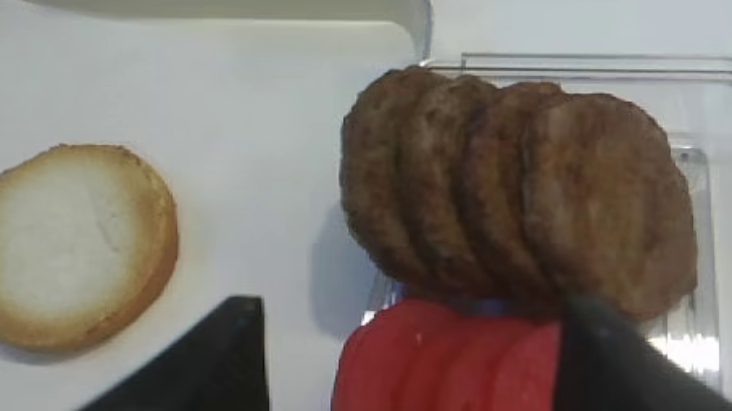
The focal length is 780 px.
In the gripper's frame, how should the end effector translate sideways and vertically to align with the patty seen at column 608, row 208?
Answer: Right: 74 millimeters, down: 45 millimeters
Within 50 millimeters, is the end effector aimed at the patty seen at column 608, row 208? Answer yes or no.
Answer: No
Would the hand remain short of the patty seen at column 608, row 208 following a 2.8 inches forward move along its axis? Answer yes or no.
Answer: Yes
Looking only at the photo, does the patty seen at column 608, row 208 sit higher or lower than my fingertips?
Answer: Higher
